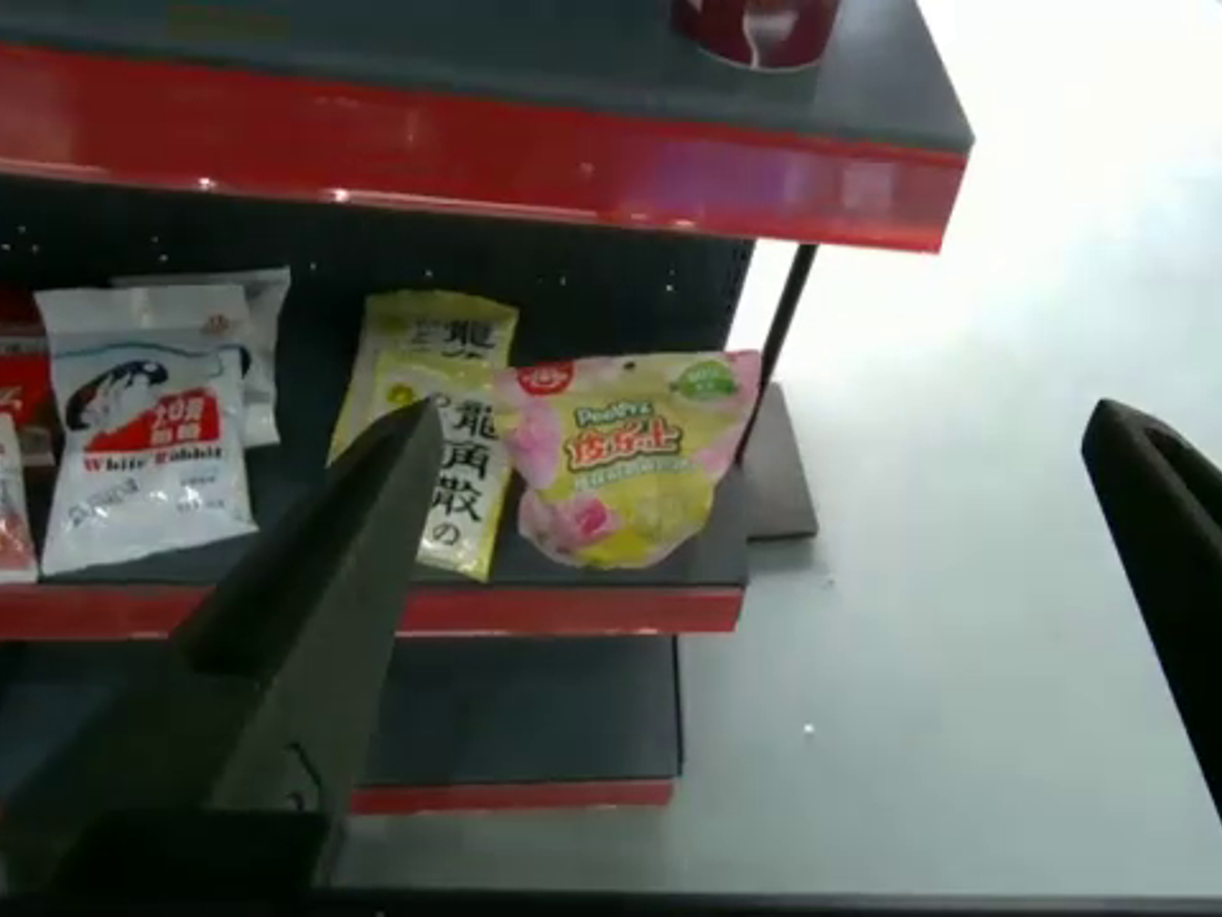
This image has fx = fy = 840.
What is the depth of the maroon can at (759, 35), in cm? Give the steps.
Actual size ≈ 5.5 cm
Edge pixels: (688, 35), (828, 35)
Size in pixels = 828 - 688 = 140 px
Depth = focal length × actual size / size in pixels = 840 × 5.5 / 140 = 33.0 cm
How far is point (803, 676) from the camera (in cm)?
116.7
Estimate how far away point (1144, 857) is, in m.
1.114
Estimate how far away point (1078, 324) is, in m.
1.629
